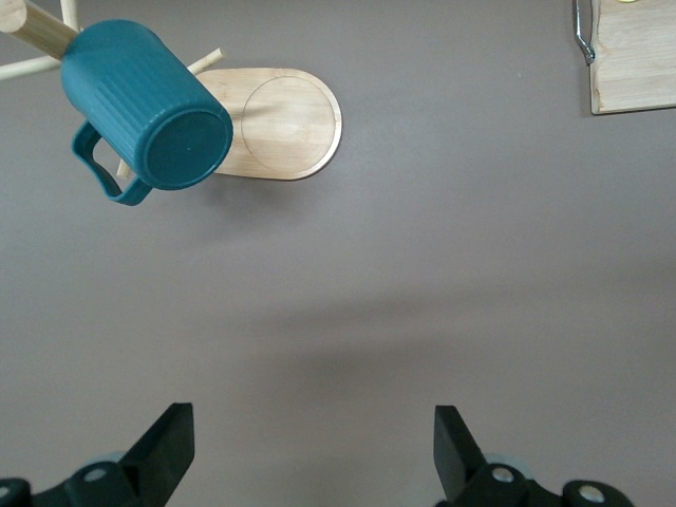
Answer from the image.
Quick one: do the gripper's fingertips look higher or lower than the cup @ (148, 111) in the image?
lower
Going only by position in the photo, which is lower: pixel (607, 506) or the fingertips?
pixel (607, 506)
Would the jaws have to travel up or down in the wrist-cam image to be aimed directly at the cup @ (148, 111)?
up
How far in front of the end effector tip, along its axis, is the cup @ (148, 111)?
101 mm
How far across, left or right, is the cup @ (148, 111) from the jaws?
left 110 mm
